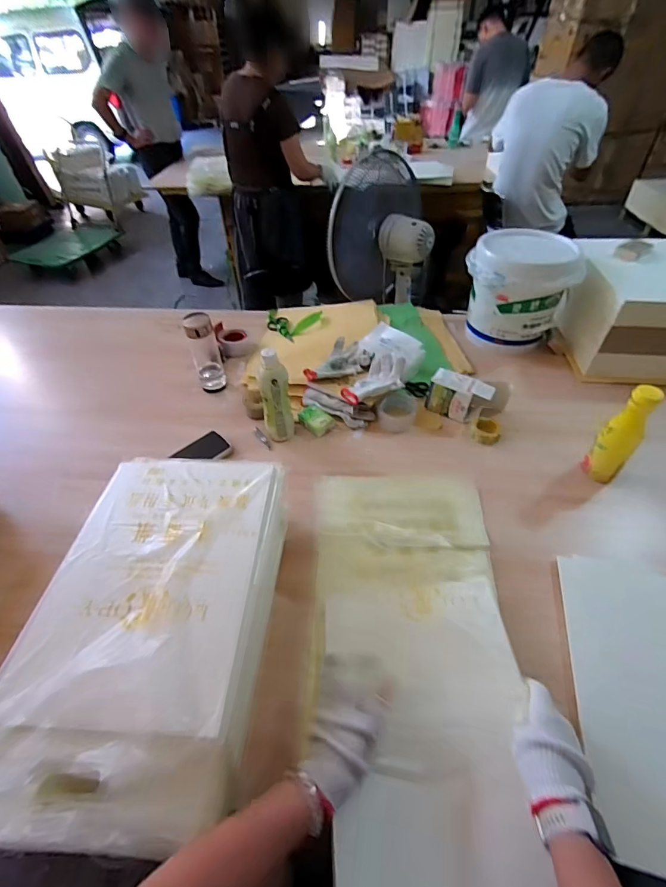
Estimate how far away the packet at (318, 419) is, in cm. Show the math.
Edges: (301, 408), (329, 431)
Real size ≈ 8.4 cm
Size in the image = √((329 - 301)² + (431 - 408)²) = 36 px
Focal length ≈ 400 px
Depth = focal length × real size / size in the image = 400 × 8.4 / 36 = 93.3 cm
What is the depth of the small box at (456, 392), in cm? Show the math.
Edges: (431, 379), (491, 402)
Real size ≈ 15.0 cm
Size in the image = √((491 - 431)² + (402 - 379)²) = 64 px
Depth = focal length × real size / size in the image = 400 × 15.0 / 64 = 93.8 cm
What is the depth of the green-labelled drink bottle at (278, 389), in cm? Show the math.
Edges: (268, 347), (281, 442)
Real size ≈ 20.3 cm
Size in the image = √((281 - 268)² + (442 - 347)²) = 96 px
Depth = focal length × real size / size in the image = 400 × 20.3 / 96 = 84.6 cm
